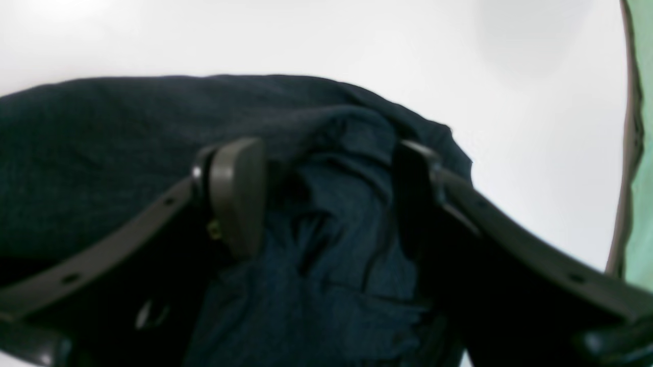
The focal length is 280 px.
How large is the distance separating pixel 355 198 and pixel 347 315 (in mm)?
54

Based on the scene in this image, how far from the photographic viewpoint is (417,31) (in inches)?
6.36

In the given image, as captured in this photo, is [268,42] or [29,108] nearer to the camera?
[29,108]

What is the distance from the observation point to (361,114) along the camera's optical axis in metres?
0.13

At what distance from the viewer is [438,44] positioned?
0.17 m

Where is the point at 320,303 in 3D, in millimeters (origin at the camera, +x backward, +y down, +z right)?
(-126, 54, -3)

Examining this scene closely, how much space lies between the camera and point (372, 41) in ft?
0.51

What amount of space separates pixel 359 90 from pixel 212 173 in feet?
0.28

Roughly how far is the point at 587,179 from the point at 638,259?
0.07 meters

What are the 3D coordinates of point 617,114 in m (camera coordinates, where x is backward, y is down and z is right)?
(-0.196, -0.050, 0.207)

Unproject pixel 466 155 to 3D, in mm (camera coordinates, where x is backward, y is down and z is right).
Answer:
(-163, -16, 81)

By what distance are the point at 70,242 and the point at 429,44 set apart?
19.5 cm

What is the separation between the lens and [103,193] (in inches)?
4.21

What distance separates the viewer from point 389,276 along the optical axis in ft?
0.44

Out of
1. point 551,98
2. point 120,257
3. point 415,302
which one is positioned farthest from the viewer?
point 551,98

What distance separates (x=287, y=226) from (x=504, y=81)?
0.16m

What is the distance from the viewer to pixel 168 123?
0.374 feet

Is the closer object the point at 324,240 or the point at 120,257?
the point at 120,257

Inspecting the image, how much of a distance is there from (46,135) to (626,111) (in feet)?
1.11

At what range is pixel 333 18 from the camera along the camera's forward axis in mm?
150

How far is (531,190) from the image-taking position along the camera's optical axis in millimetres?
179

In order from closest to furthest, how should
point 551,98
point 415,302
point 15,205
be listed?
point 15,205, point 415,302, point 551,98

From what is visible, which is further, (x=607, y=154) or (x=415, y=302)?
(x=607, y=154)
